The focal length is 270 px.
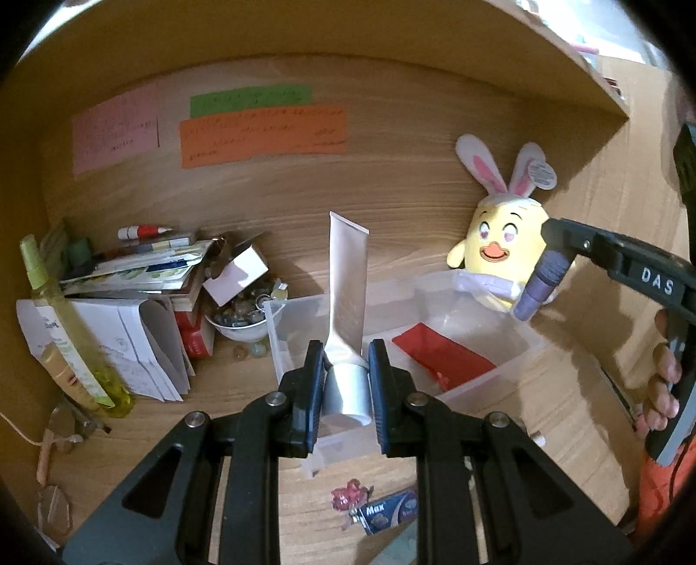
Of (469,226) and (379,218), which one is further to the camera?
(469,226)

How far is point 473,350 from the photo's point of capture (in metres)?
0.315

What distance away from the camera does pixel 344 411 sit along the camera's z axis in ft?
0.308

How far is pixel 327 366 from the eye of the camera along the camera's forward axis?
0.112m

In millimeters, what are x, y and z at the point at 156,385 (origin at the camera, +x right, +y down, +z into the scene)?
(-200, 110, 212)

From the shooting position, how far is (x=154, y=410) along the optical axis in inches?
8.47

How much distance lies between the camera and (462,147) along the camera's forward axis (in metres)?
0.335

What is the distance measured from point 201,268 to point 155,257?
0.060 metres

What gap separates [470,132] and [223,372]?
0.483 m

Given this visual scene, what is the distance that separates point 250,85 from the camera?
233 mm

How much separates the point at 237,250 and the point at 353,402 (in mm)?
232

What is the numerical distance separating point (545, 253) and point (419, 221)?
0.258m

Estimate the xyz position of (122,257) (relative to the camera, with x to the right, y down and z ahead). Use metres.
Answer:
(-0.249, -0.026, 0.217)

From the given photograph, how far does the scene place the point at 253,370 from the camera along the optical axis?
28.4 centimetres

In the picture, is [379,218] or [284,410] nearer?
[284,410]

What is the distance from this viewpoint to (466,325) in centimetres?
34.2

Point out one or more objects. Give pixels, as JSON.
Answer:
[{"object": "clear plastic bin", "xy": [491, 382]}, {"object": "pale cream tube", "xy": [348, 278]}, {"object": "blue packet", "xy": [387, 513]}]

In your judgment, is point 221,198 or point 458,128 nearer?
point 221,198
